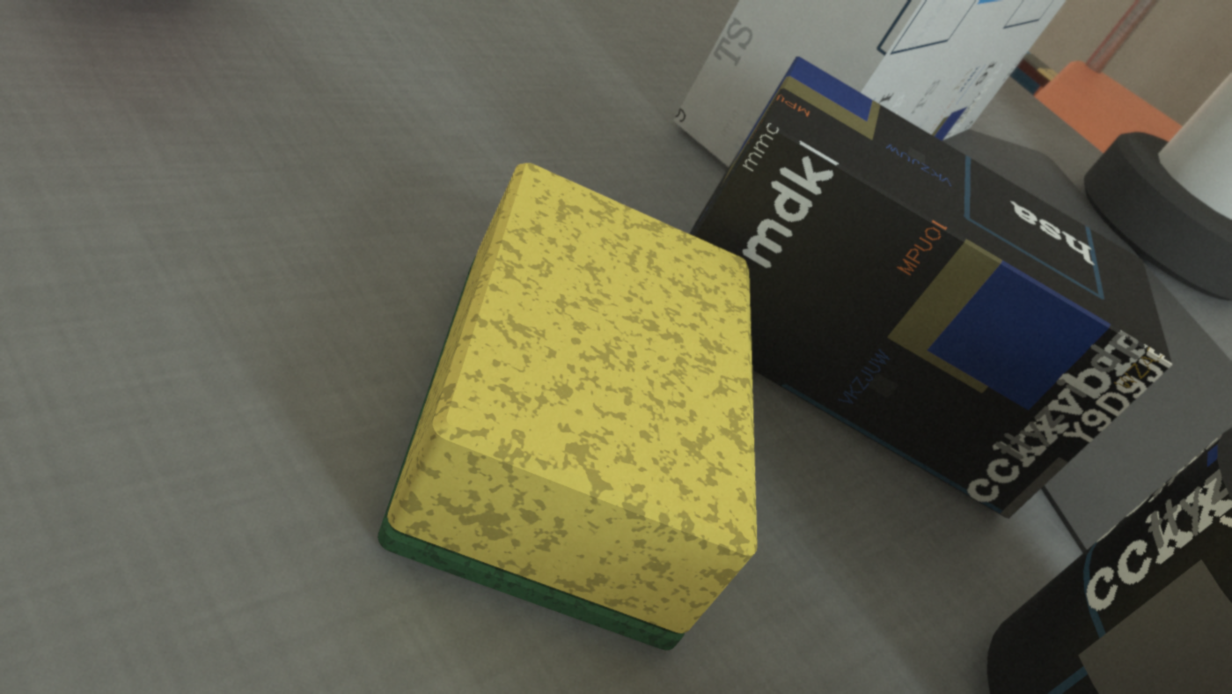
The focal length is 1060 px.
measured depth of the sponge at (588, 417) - 21.5 cm
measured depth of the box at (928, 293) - 29.1 cm
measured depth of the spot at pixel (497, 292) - 23.1 cm
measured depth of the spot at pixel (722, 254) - 28.6 cm
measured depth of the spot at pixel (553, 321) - 23.3 cm
